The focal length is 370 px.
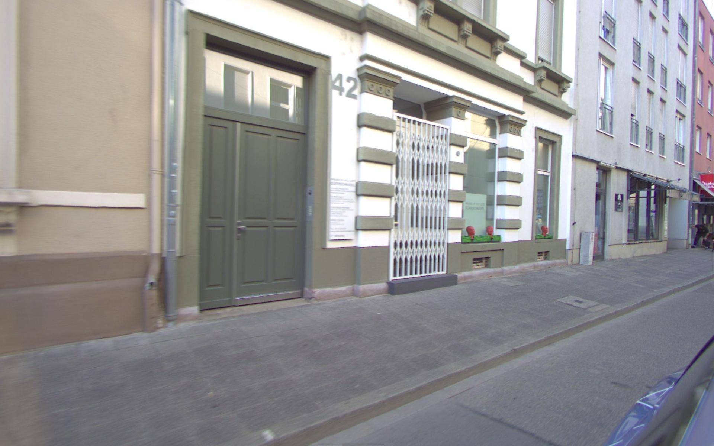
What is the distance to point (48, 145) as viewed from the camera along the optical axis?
11.9ft

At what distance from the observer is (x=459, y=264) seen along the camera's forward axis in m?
7.41

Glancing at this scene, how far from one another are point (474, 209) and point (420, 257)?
1.88m

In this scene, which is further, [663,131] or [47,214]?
[663,131]

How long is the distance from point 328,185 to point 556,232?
765 centimetres

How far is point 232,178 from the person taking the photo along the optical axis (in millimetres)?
4924

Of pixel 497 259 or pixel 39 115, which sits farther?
pixel 497 259

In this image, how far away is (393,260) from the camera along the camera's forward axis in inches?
264

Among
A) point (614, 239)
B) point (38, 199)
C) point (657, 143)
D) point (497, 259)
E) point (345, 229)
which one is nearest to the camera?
point (38, 199)

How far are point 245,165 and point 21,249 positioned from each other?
97.7 inches

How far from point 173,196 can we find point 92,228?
84cm

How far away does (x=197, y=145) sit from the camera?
4.45m

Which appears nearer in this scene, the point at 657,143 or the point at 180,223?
the point at 180,223

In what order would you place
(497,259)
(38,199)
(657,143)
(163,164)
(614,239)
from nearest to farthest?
(38,199) < (163,164) < (497,259) < (614,239) < (657,143)

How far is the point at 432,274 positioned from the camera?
6798mm

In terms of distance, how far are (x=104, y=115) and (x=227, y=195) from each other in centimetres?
158

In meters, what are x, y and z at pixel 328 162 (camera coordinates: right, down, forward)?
(-0.35, -0.82, 5.57)

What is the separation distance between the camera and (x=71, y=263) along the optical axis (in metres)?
3.74

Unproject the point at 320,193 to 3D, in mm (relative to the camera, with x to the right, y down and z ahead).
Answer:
(-476, -369, 5526)

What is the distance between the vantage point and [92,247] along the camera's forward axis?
12.7 feet

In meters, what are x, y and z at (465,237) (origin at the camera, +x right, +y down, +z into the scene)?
(2.33, 0.37, 7.57)

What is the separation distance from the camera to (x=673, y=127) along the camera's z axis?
16590 millimetres

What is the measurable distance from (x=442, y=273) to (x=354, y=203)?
90.1 inches
